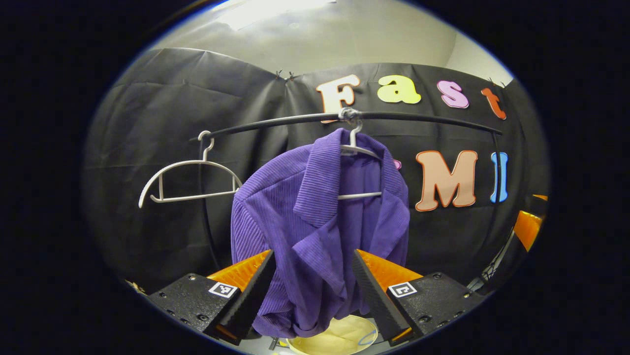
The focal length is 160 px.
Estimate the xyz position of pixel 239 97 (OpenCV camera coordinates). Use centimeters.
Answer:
(-36.9, -46.7, 62.3)

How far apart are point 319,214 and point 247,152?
58.7cm

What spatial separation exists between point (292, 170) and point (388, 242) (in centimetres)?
25.2

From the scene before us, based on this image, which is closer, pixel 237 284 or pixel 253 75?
pixel 237 284

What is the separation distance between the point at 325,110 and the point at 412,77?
562mm

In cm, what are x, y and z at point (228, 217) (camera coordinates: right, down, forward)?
(-37.1, 18.6, 59.7)

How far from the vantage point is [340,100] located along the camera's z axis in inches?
29.32

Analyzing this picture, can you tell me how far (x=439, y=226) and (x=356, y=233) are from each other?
0.556 m

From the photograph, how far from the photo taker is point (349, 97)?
719 millimetres

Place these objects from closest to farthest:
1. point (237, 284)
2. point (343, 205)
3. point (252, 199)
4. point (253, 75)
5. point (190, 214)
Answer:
point (237, 284)
point (252, 199)
point (343, 205)
point (190, 214)
point (253, 75)

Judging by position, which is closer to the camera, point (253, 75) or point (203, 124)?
point (203, 124)

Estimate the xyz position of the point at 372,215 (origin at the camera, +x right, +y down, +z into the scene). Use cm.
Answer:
(13.4, 9.3, 33.6)

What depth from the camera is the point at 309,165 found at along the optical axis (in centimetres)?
21.2

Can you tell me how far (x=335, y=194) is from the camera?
0.724 feet

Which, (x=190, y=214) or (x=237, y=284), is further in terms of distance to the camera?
(x=190, y=214)

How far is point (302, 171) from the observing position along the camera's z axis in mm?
213

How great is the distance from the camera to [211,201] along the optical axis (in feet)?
1.756

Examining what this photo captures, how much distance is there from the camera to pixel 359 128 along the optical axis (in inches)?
11.05

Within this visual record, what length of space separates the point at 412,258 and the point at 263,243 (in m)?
0.801

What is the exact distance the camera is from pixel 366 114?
268 mm

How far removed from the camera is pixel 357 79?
0.672 m

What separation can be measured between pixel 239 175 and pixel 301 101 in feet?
2.093

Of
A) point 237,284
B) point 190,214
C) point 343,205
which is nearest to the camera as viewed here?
point 237,284
